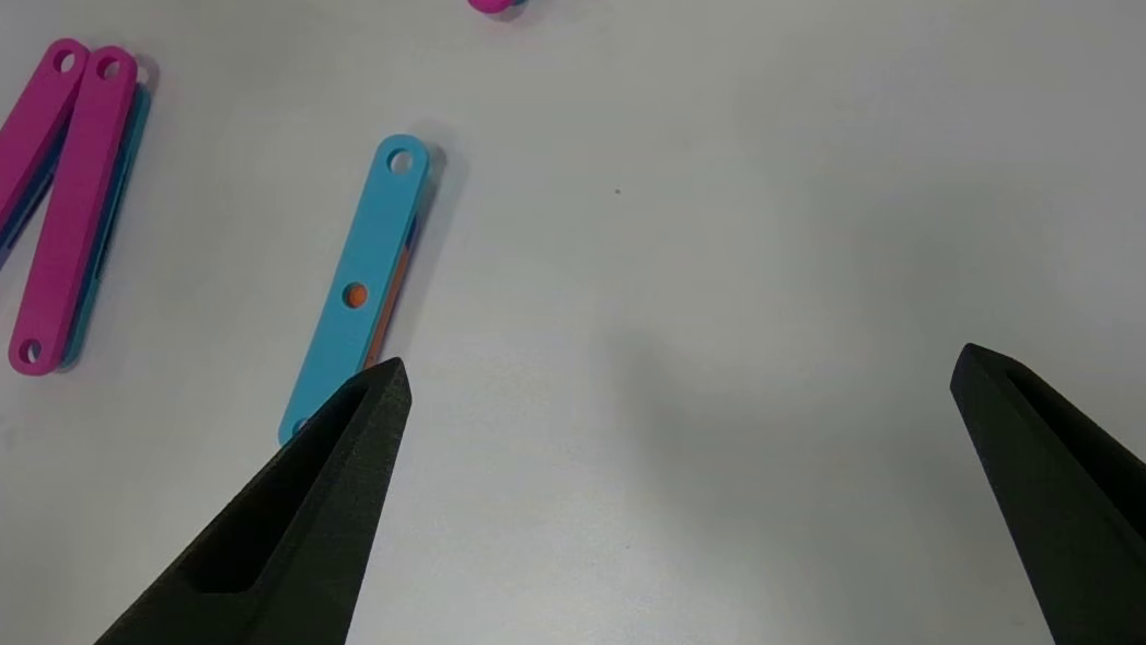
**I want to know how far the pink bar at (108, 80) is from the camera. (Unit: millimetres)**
269 mm

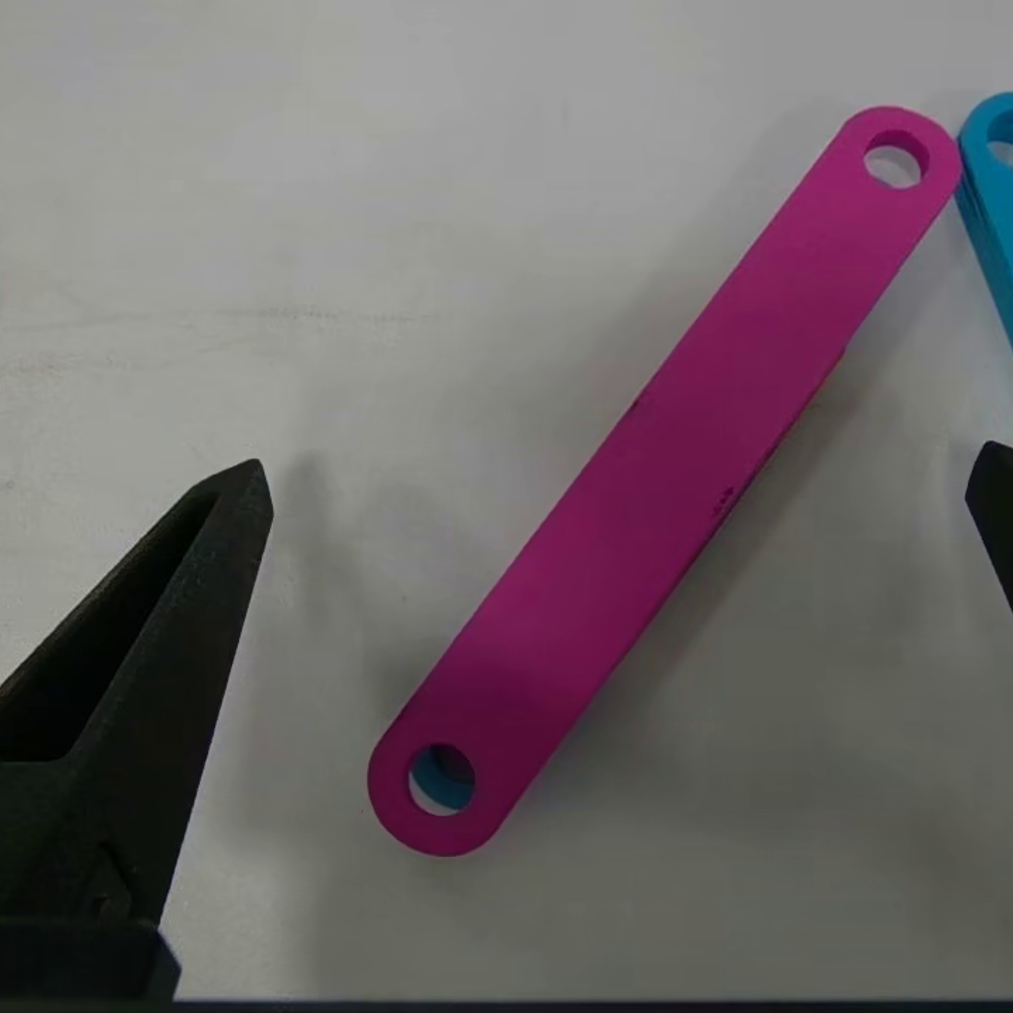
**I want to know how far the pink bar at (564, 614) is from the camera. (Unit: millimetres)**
123 mm

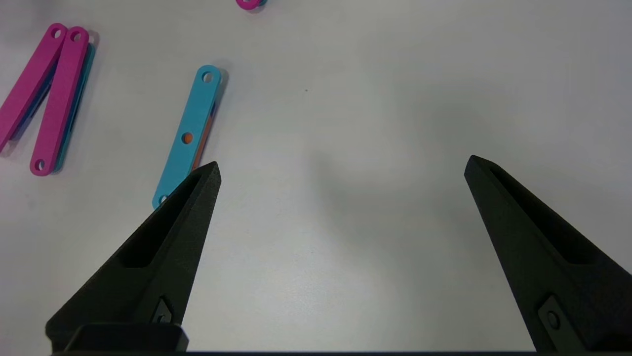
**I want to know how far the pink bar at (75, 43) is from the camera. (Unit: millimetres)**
267 mm

